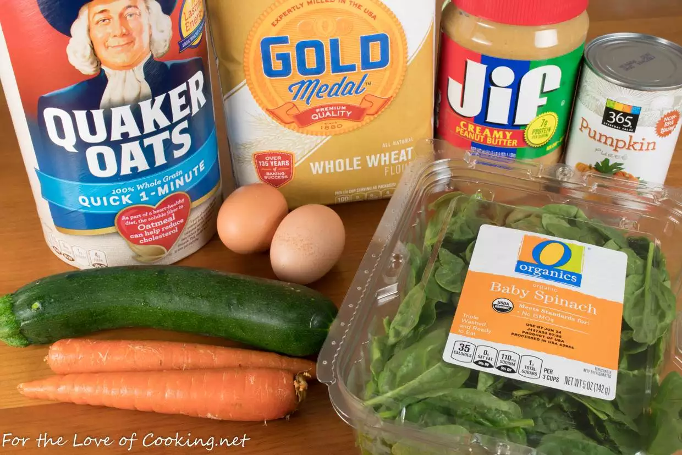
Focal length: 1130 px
<question>Does the camera see the surface at <3, 184> from a shorter distance than the o organics label seen at <540, 312>? Yes or no?</question>
<answer>no</answer>
<question>Tell me the distance from the viewpoint to the brown egg seen at <307, 244>.</question>
<answer>roughly 29 inches</answer>
<question>Tell me how far into the scene the blue and red label seen at <505, 101> sits, measured from the camera.</question>
<answer>roughly 30 inches</answer>
<question>Quick one: depth of the surface at <51, 208>?</question>
<answer>roughly 29 inches</answer>
